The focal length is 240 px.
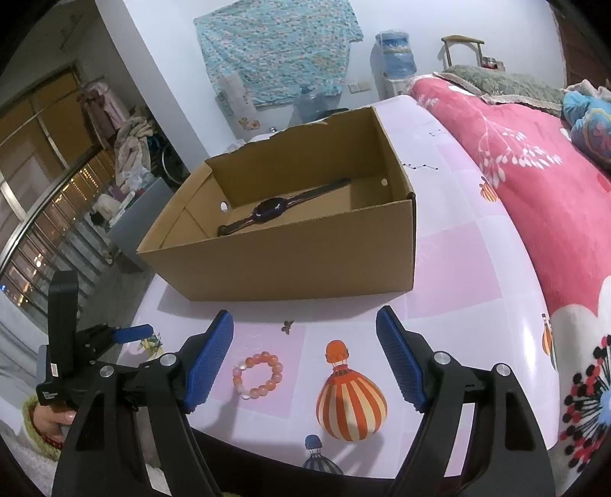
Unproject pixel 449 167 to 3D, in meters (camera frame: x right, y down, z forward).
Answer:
(0.217, -0.127, 0.283)

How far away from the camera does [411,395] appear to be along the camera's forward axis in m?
0.066

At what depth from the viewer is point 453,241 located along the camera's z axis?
0.214 meters

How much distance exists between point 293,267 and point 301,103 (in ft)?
6.224

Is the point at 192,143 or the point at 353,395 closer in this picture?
the point at 353,395

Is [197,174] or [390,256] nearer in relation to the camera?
[390,256]

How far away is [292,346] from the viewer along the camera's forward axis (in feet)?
0.717

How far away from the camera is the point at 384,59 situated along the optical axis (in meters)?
1.233

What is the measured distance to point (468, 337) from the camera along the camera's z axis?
0.152 metres

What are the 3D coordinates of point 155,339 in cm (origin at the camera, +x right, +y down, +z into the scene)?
(-22.4, 13.1, 28.7)

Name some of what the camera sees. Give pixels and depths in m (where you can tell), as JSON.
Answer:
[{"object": "open cardboard box", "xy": [290, 260], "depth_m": 0.193}, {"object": "dark wristwatch", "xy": [273, 208], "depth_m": 0.359}, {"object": "pink flowered blanket", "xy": [535, 191]}]

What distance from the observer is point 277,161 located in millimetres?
356

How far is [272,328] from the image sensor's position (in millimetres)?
241

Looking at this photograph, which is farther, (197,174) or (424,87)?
(424,87)

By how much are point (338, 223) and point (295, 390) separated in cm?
15.1

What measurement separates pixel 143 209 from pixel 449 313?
164.6 cm

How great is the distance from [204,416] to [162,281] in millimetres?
265

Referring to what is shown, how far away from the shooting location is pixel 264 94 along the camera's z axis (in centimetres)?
169.0
